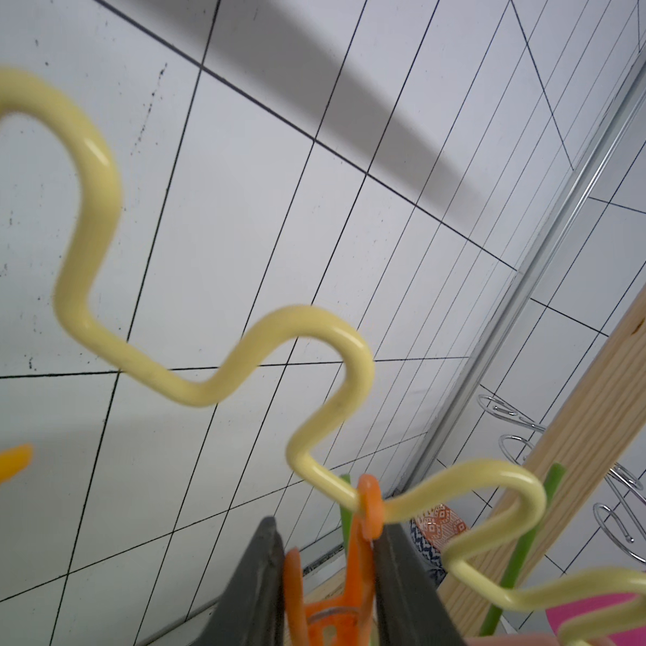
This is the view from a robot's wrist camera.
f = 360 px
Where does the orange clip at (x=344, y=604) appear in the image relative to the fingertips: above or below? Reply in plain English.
In the image, the orange clip at (x=344, y=604) is below the fingertips.
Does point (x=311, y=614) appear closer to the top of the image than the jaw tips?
No.
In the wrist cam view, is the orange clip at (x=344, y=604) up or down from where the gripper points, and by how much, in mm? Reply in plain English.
Go 13 mm down.
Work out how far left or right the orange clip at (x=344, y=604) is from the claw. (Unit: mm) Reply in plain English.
About 7 mm right, I think.
